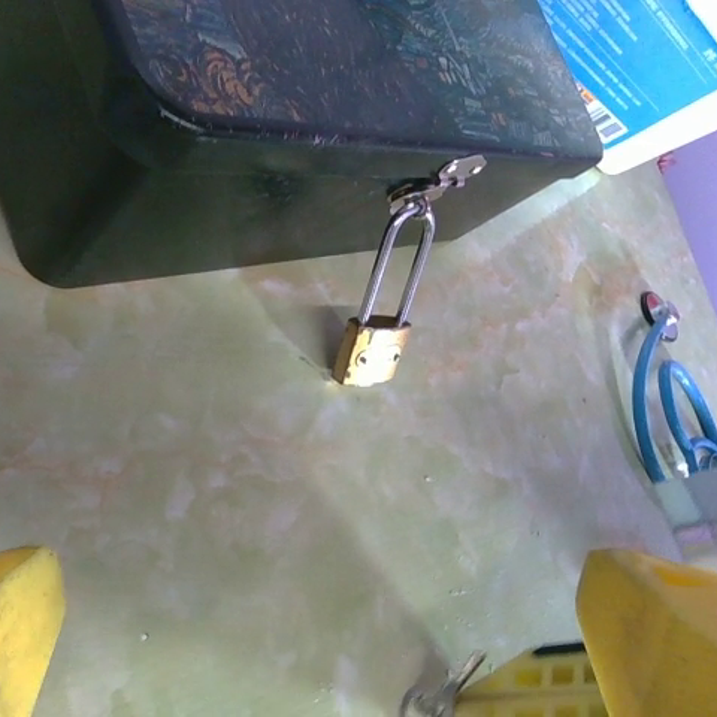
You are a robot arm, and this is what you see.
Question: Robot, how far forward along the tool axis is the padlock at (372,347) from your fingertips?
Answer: The remaining forward travel before the fingers are even with the padlock at (372,347) is 133 millimetres.

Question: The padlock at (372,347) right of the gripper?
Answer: Yep

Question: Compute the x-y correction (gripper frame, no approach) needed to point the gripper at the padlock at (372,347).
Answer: The in-plane displacement from the gripper axis to the padlock at (372,347) amounts to 20 millimetres right and 35 millimetres down.

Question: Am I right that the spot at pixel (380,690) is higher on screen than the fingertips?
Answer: Nope.

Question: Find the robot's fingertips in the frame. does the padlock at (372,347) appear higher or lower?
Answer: In the frame, the padlock at (372,347) appears higher than the robot's fingertips.

